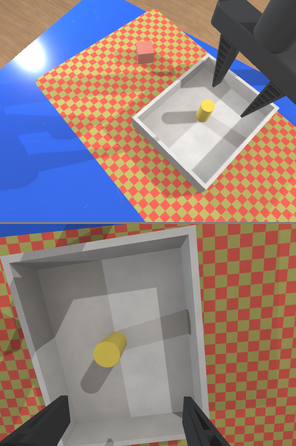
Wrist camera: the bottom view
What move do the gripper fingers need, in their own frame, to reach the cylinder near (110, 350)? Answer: 27 millimeters to the left, 10 millimeters up, 81 millimeters forward
